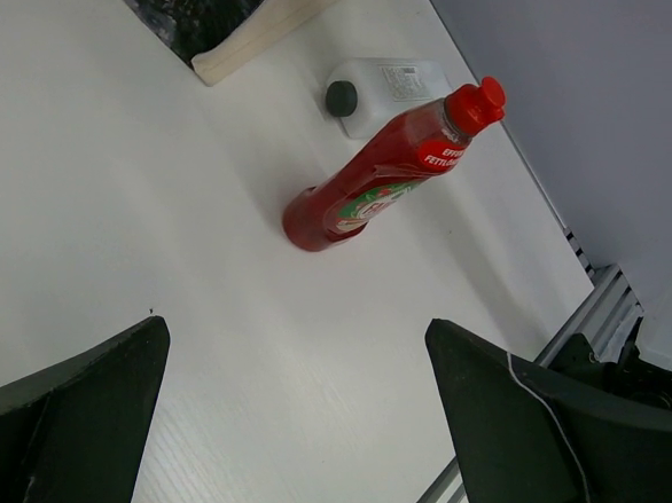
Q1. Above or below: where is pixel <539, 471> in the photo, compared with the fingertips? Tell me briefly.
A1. Pixel <539, 471> appears below the fingertips in the photo.

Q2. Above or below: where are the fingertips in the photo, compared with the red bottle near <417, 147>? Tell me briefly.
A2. In the photo, the fingertips are below the red bottle near <417, 147>.

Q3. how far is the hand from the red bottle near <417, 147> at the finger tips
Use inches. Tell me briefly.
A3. Close to 7.6 inches.

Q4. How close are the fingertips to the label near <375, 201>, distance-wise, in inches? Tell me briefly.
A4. 8.5 inches from the fingertips.

